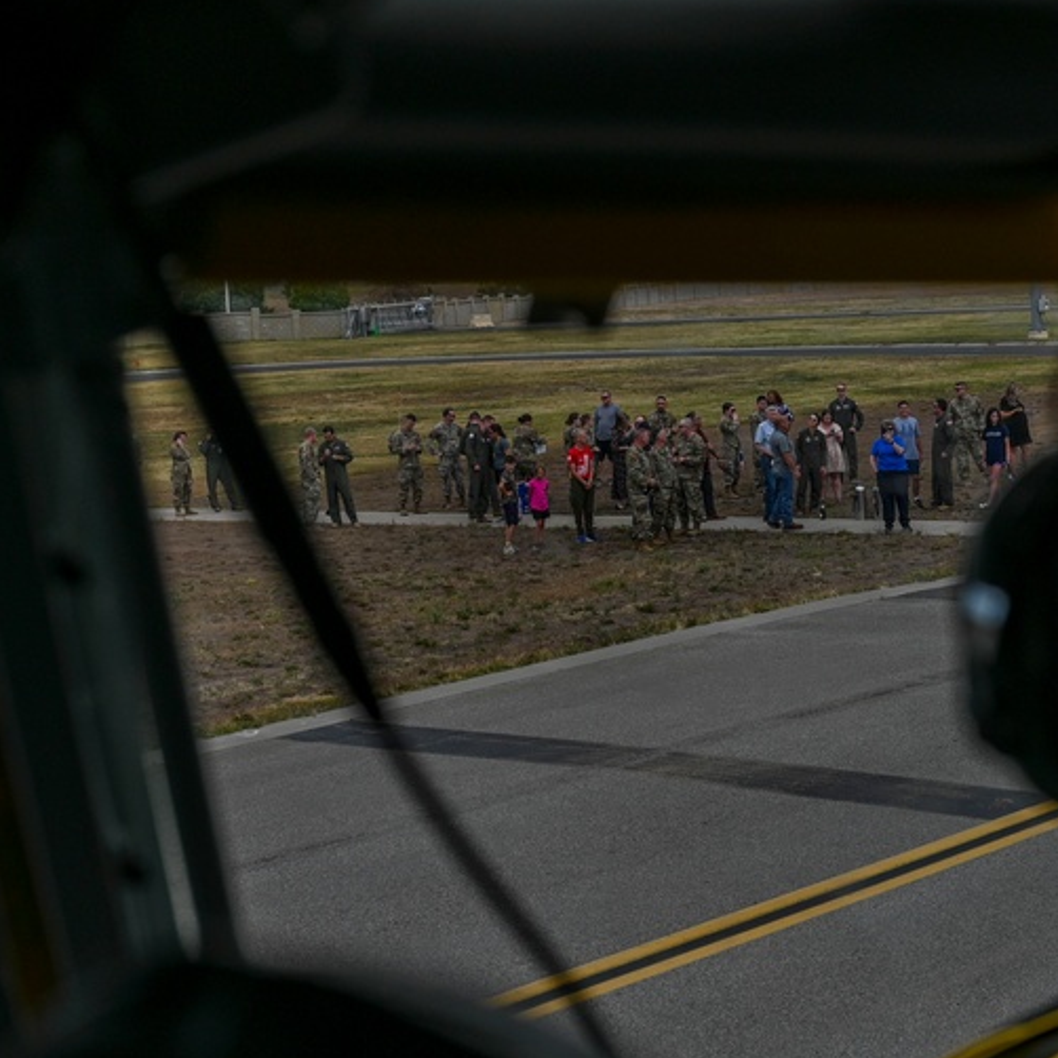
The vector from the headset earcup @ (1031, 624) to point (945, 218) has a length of 26.7 centimeters.
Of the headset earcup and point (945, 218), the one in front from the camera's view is the headset earcup.
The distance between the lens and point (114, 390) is 114.2 centimeters.
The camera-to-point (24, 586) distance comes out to 115.1 centimeters.
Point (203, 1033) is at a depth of 94.4 centimeters.
